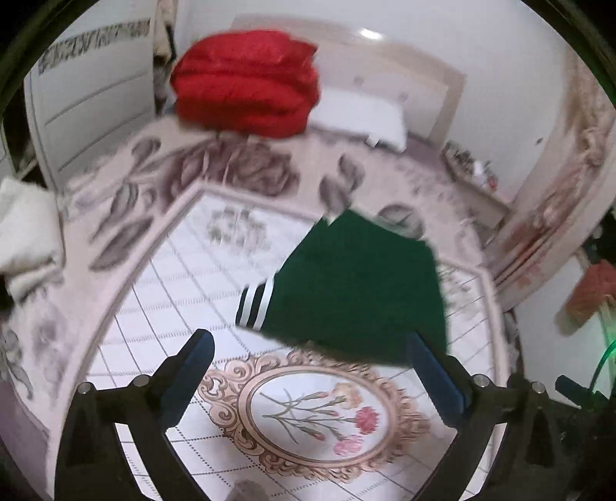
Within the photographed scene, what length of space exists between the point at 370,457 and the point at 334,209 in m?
0.612

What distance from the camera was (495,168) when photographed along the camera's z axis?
134.3 centimetres

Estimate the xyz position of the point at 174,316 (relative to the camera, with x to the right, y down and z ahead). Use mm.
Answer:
(-246, 98, 370)

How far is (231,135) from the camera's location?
86.6 centimetres

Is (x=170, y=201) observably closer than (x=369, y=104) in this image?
Yes

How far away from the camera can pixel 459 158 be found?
50.73 inches

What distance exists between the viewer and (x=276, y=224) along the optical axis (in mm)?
572

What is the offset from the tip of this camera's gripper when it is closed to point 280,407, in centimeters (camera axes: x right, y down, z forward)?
(-4.9, 20.1, 20.2)

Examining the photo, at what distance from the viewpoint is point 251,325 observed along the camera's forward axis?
39.1cm

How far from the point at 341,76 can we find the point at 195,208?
1.306 meters

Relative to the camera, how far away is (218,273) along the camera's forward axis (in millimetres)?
449

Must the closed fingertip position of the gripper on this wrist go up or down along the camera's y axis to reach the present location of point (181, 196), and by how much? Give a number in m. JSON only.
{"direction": "up", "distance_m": 0.218}

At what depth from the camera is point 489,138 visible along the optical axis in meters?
1.197

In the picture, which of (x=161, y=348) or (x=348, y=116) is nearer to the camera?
(x=161, y=348)

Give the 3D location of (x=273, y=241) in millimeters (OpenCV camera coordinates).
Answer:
(-86, -47, 534)

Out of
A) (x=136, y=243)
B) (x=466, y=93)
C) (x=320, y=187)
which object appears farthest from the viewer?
(x=466, y=93)

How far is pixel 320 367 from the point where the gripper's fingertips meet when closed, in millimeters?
304

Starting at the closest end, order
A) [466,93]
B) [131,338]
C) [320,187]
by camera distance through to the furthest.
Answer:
[131,338]
[320,187]
[466,93]

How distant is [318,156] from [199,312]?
71.6 centimetres

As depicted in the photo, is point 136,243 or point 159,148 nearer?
point 136,243

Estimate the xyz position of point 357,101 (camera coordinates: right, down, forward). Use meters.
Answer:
(0.268, -0.925, 1.121)

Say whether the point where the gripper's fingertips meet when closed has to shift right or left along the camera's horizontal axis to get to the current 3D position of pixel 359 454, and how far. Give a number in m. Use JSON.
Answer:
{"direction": "right", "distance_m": 0.084}

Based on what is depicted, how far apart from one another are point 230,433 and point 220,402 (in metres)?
0.054

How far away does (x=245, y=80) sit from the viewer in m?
0.692

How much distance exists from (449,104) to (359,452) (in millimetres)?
1824

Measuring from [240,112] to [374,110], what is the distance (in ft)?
2.502

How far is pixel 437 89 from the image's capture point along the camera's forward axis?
3.509 feet
